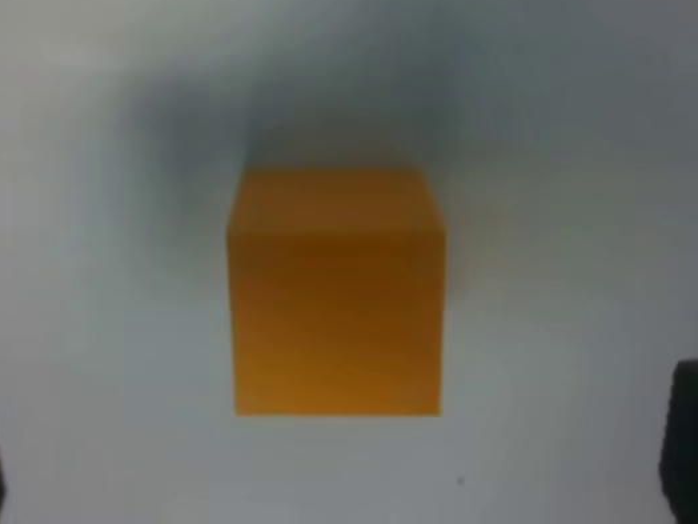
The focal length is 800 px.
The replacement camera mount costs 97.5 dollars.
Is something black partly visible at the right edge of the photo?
Yes, part of something black is visible at the right edge.

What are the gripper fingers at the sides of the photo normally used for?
Grasping and holding things

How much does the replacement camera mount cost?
97.5 dollars

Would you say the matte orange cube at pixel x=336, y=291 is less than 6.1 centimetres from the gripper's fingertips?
Yes

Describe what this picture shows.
A plain orange cube sits on a pale, smooth surface with soft shadows behind it.

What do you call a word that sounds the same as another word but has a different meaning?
It is called a homophone.

